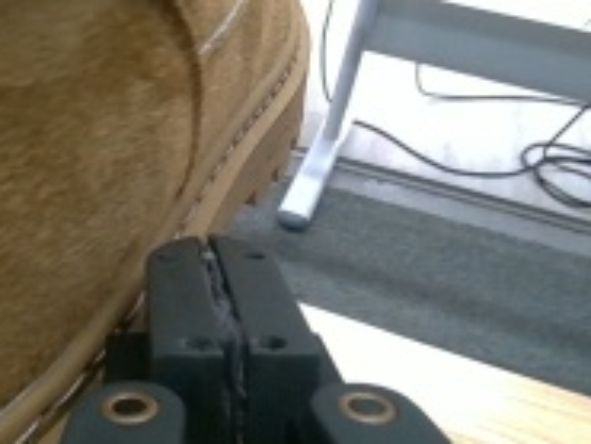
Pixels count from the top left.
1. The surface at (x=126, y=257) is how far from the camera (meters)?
Its depth is about 0.103 m.
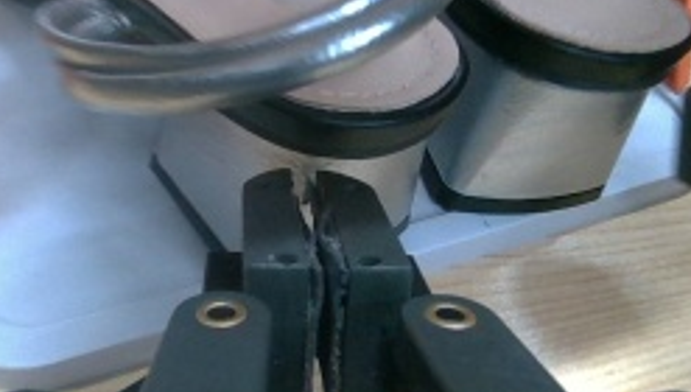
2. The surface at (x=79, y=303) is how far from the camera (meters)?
Its depth is about 0.128 m.
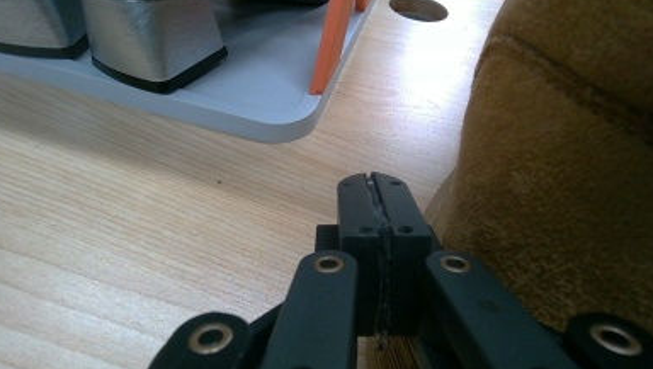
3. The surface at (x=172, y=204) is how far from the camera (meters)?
Its depth is about 0.152 m.
